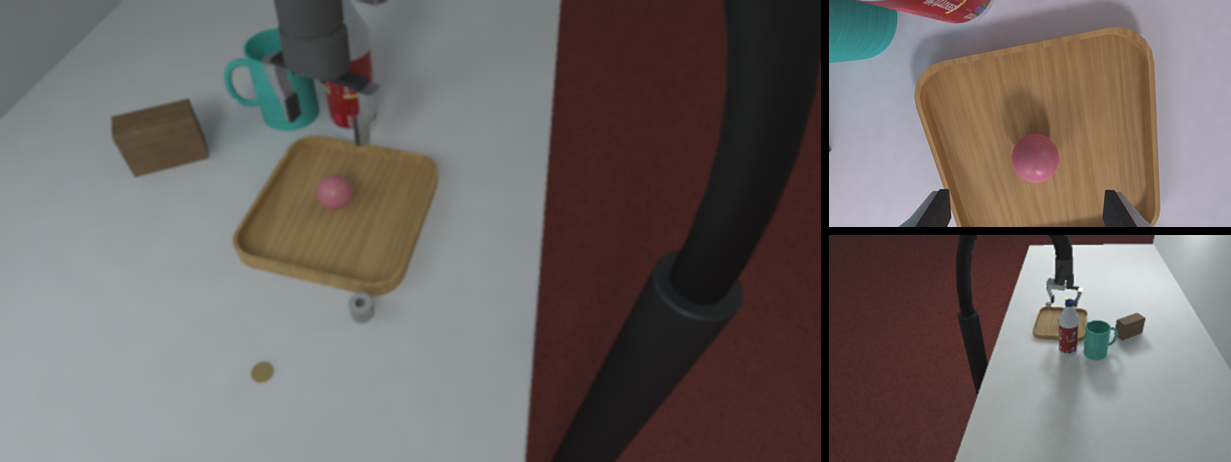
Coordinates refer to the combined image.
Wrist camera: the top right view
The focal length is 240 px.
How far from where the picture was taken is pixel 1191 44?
0.209m

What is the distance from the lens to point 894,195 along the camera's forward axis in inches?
9.95

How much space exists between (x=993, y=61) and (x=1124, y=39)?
0.115 meters

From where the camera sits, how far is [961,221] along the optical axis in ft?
0.795

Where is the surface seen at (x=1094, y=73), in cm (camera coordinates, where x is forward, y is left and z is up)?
(21.3, -5.8, 3.6)

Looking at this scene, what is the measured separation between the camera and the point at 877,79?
21.7 centimetres

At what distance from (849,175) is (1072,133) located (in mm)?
233

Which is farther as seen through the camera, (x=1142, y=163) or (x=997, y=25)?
(x=1142, y=163)

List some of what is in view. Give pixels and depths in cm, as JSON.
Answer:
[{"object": "ball", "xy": [1035, 157], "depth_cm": 19.2}, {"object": "tray", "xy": [1056, 103], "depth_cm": 22.1}]

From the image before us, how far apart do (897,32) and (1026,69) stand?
116 millimetres

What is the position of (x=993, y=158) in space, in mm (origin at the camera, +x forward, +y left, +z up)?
(237, 36, -45)

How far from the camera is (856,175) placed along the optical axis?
246 millimetres

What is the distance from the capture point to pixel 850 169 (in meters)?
0.244

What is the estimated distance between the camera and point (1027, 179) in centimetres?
20.2

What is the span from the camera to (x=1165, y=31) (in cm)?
20.6

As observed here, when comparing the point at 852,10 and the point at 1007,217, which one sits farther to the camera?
the point at 1007,217

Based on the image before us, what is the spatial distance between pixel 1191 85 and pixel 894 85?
27.3 centimetres

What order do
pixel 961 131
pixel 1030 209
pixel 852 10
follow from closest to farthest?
pixel 852 10
pixel 961 131
pixel 1030 209
